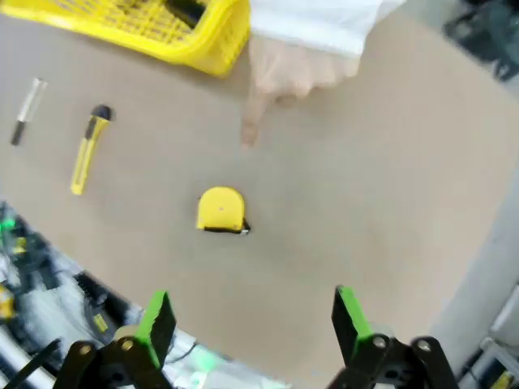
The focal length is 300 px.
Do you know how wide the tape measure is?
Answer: ~6.0 centimetres
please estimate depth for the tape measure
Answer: ~36.9 centimetres
